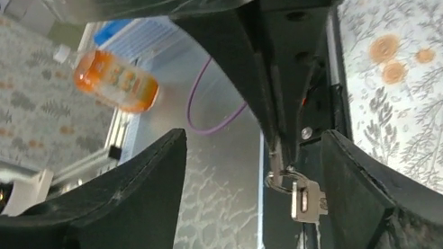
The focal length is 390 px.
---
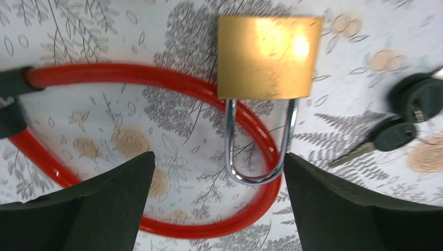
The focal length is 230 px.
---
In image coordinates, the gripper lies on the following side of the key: left.
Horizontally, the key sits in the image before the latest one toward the right.
